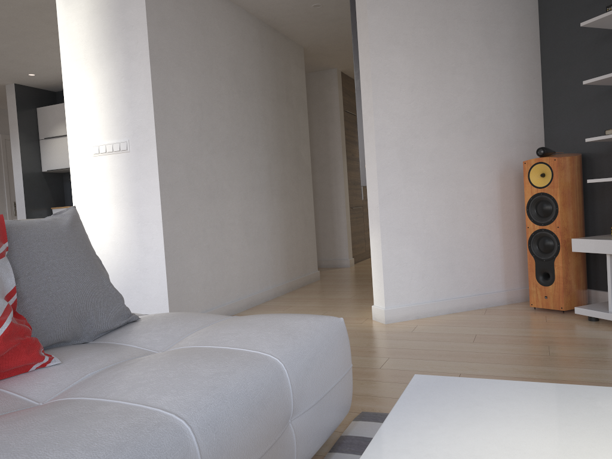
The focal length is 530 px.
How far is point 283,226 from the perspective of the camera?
16.5ft

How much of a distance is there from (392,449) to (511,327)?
105 inches

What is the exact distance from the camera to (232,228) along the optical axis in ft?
13.7

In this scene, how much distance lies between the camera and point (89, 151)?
3.59 m

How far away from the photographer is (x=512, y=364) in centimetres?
247

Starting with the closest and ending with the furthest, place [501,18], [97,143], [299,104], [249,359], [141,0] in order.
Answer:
1. [249,359]
2. [141,0]
3. [97,143]
4. [501,18]
5. [299,104]

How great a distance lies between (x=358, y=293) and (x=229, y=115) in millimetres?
1895

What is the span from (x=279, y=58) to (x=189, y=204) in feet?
6.96

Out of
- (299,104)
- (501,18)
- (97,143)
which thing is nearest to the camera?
(97,143)

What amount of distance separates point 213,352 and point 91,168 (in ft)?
8.53

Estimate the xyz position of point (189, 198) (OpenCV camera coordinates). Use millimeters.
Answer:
(-805, -217, 3669)

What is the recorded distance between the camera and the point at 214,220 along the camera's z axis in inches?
155

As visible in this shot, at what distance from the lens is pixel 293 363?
4.73 ft

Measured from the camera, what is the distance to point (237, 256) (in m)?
4.22

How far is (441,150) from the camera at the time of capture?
3615mm

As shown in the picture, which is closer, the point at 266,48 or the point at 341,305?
the point at 341,305

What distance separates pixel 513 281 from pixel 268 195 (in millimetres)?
2165

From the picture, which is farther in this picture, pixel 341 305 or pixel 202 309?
pixel 341 305

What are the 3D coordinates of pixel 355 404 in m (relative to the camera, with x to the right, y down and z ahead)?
(0.20, 0.70, 2.10)

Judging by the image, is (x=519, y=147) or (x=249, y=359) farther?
(x=519, y=147)

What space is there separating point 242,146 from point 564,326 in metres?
2.70

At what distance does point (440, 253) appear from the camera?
362cm

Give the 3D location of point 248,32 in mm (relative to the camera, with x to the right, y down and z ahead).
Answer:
(-490, -1692, 4554)
